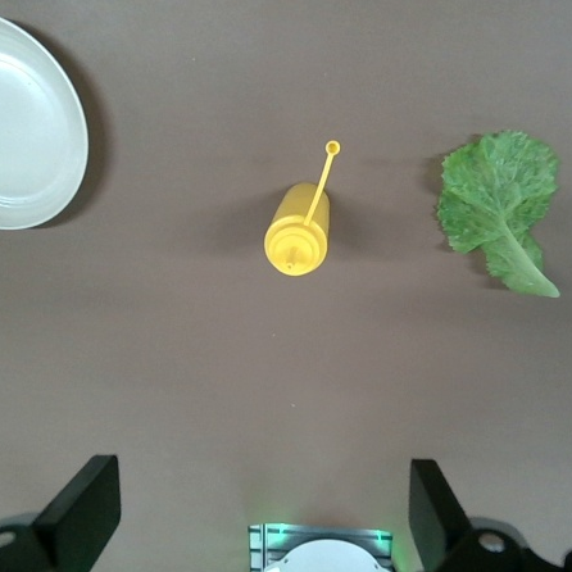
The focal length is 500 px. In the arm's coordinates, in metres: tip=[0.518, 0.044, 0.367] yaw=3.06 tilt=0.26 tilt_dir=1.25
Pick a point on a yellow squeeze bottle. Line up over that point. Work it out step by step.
Yellow squeeze bottle: pixel (296, 232)
Where the gripper would land: (301, 266)
Offset right in the image: about -0.003 m
Offset up in the image: about 0.025 m
Image right, in the arm's axes = (cos(yaw), sin(yaw)) = (cos(3.06), sin(3.06)) = (-0.997, 0.082)
Image up, in the arm's axes = (-sin(yaw), cos(yaw)) = (-0.082, -0.997)
Move = offset right * image right + offset up * image up = -0.003 * (-0.997, 0.082) + 0.025 * (-0.082, -0.997) = (0.001, -0.025) m
Target = tip + move = (0.518, 0.044) + (0.001, -0.025) = (0.519, 0.019) m
Length of the move = sqrt(0.001^2 + (-0.025)^2) = 0.025 m
Already lined up (within 0.02 m)? 0.025 >= 0.02, so no
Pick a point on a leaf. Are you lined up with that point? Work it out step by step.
Leaf: pixel (499, 177)
Where the gripper would land: (301, 266)
Offset right in the image: about 0.180 m
Offset up in the image: about 0.045 m
Image right, in the arm's axes = (cos(yaw), sin(yaw)) = (cos(3.06), sin(3.06)) = (-0.997, 0.082)
Image up, in the arm's axes = (-sin(yaw), cos(yaw)) = (-0.082, -0.997)
Move = offset right * image right + offset up * image up = 0.180 * (-0.997, 0.082) + 0.045 * (-0.082, -0.997) = (-0.183, -0.030) m
Target = tip + move = (0.518, 0.044) + (-0.183, -0.030) = (0.335, 0.014) m
Length of the move = sqrt((-0.183)^2 + (-0.030)^2) = 0.185 m
Lined up (within 0.02 m)? 0.185 >= 0.02, so no
